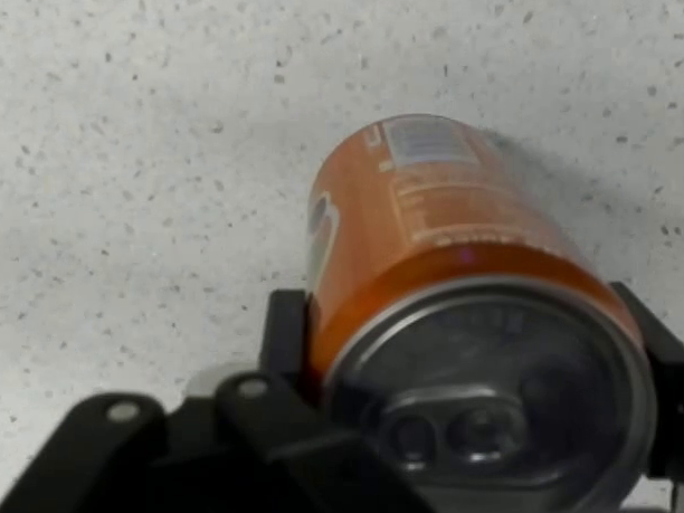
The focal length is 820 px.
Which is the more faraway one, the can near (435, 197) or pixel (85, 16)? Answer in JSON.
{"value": "pixel (85, 16)"}
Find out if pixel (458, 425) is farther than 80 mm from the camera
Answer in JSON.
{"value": true}
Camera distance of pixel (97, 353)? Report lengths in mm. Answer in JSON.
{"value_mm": 270}
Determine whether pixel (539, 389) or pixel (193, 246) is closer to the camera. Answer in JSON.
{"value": "pixel (539, 389)"}
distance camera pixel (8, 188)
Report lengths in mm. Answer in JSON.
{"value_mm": 243}
